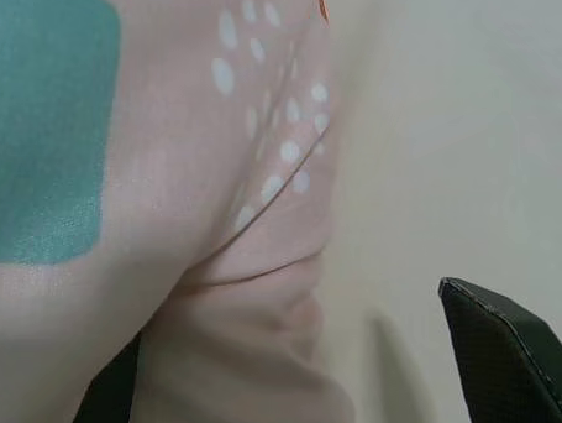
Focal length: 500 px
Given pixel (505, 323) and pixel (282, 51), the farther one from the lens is pixel (282, 51).
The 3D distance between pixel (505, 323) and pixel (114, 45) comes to 75 mm.
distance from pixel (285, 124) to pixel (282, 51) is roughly 21 mm
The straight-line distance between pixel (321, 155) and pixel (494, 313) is 71 mm.
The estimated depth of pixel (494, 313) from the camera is 89 mm.
